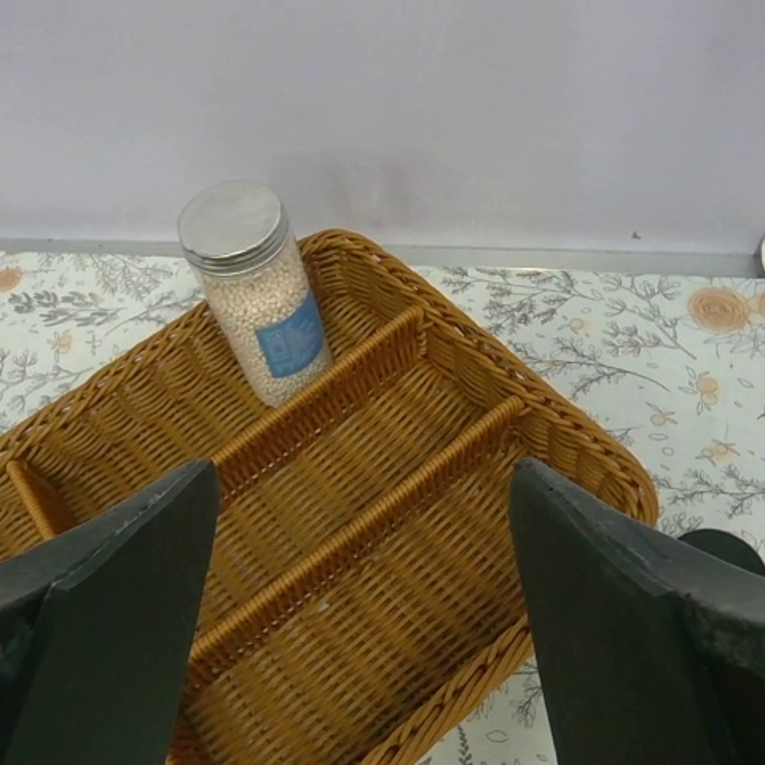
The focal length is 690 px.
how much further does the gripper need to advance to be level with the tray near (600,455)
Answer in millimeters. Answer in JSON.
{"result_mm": 127}

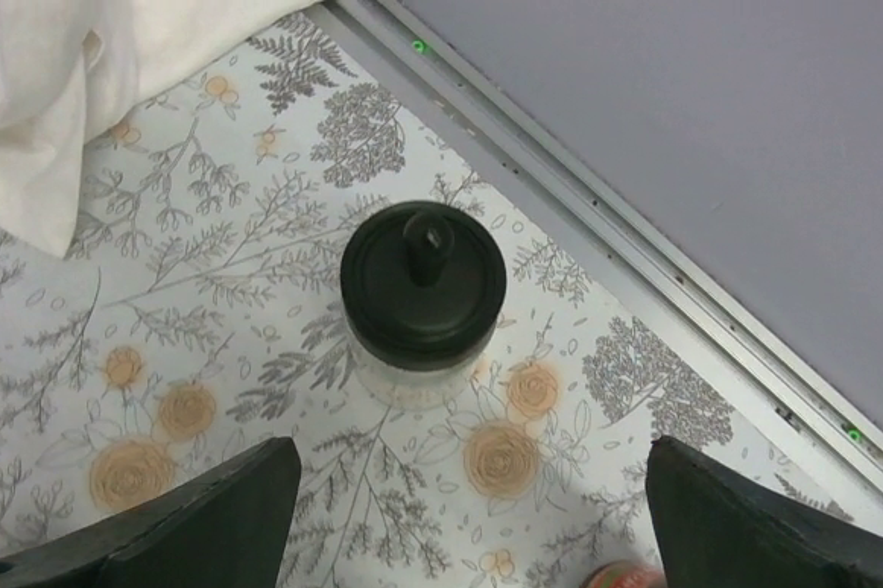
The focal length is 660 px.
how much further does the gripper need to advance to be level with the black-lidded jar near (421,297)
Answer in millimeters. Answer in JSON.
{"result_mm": 92}

